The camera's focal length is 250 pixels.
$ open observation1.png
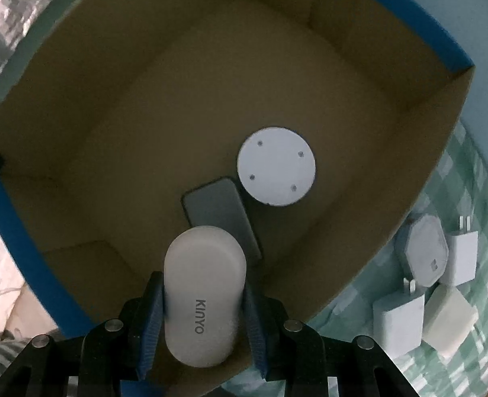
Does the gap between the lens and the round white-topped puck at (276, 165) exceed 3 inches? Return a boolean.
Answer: True
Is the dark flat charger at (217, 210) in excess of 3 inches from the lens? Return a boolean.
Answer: True
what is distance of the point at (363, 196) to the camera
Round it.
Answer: ~6 inches.
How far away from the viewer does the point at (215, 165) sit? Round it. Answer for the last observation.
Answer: ~8 inches.
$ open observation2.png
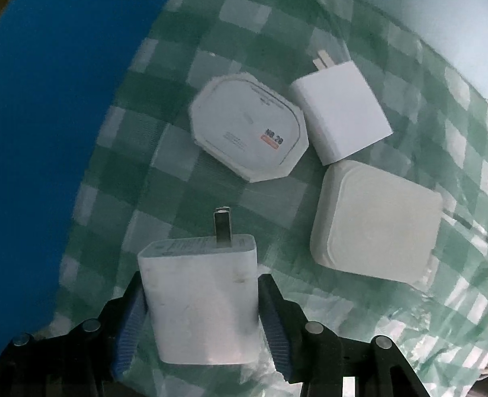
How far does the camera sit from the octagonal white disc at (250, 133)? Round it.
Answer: ~5 inches.
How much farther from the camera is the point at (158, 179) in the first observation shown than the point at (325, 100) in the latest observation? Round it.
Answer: 3 inches.
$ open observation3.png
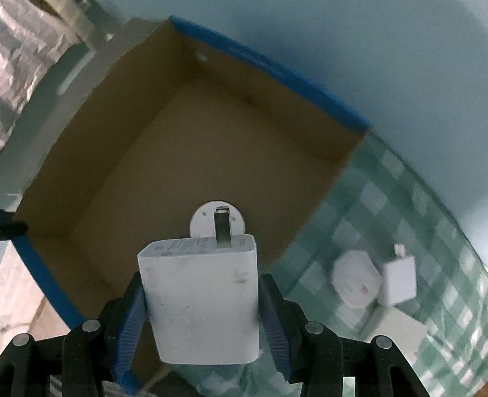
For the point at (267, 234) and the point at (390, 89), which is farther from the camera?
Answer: The point at (267, 234).
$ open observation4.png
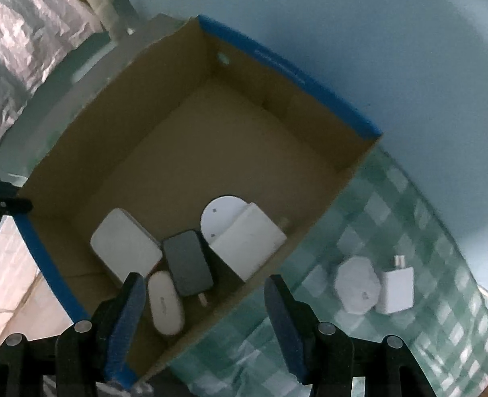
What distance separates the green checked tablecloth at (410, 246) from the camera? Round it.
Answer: ~11 inches.
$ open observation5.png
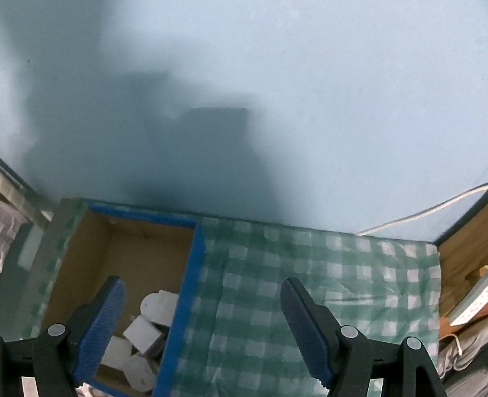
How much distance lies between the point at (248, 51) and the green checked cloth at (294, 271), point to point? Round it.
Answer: ~16 inches.
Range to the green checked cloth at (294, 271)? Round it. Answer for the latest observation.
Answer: ~19 inches.
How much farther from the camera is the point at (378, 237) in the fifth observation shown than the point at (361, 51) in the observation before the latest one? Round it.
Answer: 13 inches.
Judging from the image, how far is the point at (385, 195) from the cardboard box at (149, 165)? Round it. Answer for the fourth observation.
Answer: ~12 inches.
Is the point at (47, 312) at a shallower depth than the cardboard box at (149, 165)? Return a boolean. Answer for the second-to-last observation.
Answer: False
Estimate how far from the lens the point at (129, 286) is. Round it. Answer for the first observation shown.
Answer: ~7 inches.
